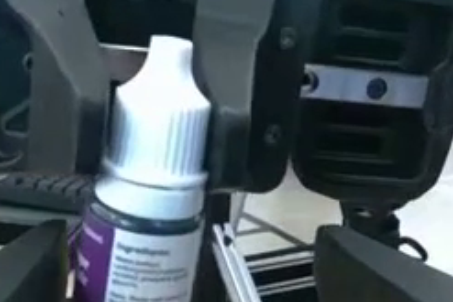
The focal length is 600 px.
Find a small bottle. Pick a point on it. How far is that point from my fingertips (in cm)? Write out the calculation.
Where the fingertips would meet: at (194, 246), depth ≈ 11.0 cm
Small bottle: at (140, 240), depth ≈ 8.3 cm
Ahead = object depth - fingertip depth = 8.3 - 11.0 = -2.7 cm
Right of the fingertips ≈ -1.0 cm
Down from the fingertips ≈ -0.5 cm
Distance = √(ahead² + right² + down²) = √((-2.7)² + (-1.0)² + (-0.5)²) = 2.9 cm
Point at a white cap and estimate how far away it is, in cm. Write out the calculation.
Pixel: (160, 103)
Opposite edges: (113, 109), (208, 115)
Size in pixels = √((208 - 113)² + (115 - 109)²) = 95 px
Actual size ≈ 1.4 cm
Distance from the camera = focal length · actual size / size in pixels = 600 · 1.4 / 95 = 8.8 cm
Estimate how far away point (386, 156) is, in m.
0.178
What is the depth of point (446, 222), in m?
3.567
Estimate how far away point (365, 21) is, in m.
0.168
